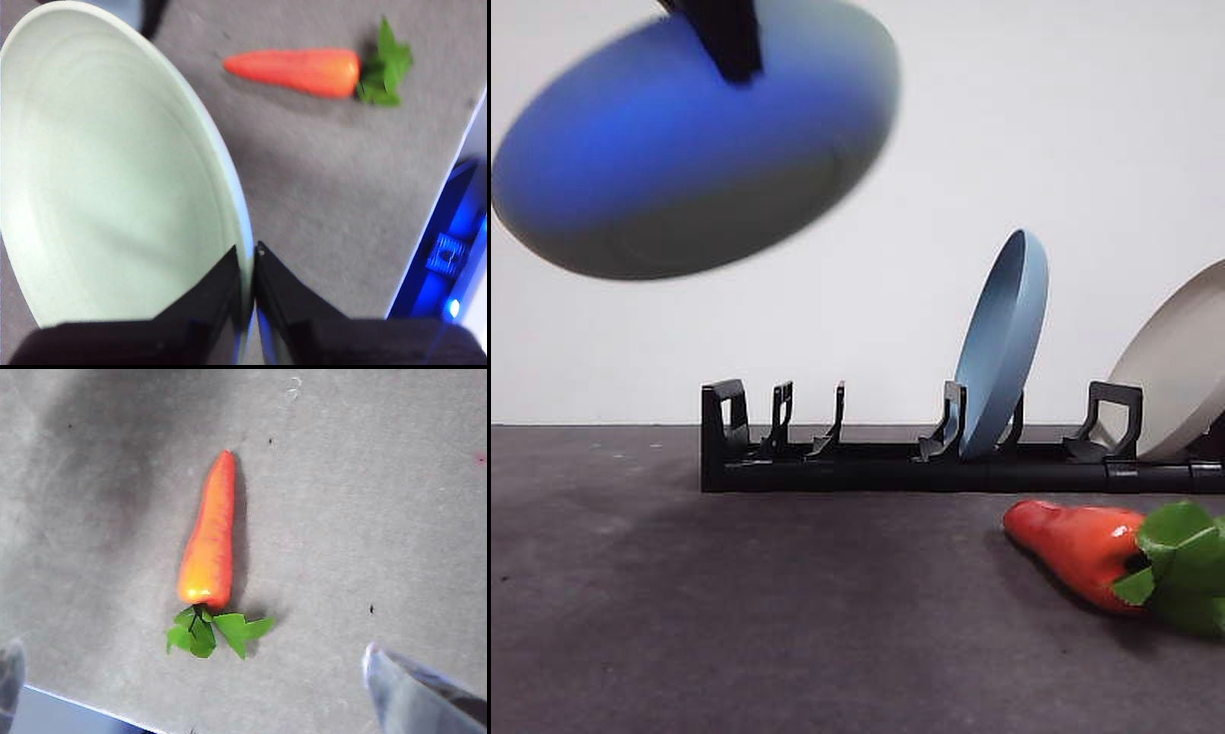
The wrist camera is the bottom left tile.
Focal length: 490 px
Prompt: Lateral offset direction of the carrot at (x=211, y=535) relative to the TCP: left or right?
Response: Right

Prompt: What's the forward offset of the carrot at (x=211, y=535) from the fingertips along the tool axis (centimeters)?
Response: 25.1 centimeters

